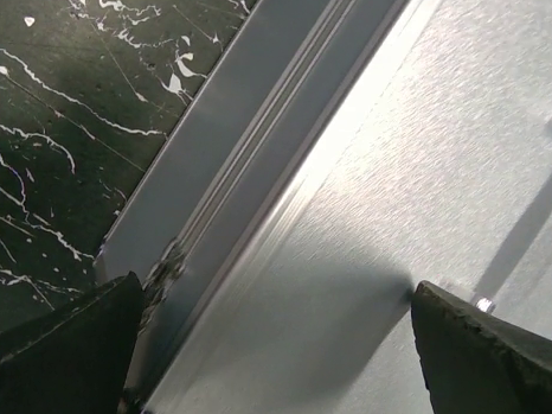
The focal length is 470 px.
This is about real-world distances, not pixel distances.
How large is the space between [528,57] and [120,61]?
19.2 centimetres

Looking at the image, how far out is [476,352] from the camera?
9.7cm

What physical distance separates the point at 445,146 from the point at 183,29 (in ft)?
0.564

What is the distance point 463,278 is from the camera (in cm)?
15.4

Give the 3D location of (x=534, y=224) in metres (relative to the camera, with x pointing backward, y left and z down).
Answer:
(-0.160, -0.090, 0.006)

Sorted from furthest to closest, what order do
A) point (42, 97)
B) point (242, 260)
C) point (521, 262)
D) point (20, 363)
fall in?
1. point (42, 97)
2. point (521, 262)
3. point (242, 260)
4. point (20, 363)

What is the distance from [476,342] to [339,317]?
0.048 m

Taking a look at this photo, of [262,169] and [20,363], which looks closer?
[20,363]

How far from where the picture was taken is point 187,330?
0.123 m

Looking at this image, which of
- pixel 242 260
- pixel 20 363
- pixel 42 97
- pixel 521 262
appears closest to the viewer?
pixel 20 363

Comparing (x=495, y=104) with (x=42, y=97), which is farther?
(x=42, y=97)

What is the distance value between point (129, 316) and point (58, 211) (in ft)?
0.459

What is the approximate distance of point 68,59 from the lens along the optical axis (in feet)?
0.776

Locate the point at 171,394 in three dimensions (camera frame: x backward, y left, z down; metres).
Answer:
(-0.124, 0.029, 0.051)

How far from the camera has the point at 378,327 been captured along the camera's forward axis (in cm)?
14.5

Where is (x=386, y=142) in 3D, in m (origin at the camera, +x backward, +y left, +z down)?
(-0.129, -0.031, -0.018)

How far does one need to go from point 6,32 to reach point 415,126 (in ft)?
0.658

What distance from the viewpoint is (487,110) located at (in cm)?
13.9

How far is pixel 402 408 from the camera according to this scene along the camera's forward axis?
0.159m

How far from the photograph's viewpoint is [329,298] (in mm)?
136

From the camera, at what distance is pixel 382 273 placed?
0.141m

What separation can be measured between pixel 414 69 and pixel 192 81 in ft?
0.532

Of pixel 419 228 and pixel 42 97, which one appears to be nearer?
pixel 419 228
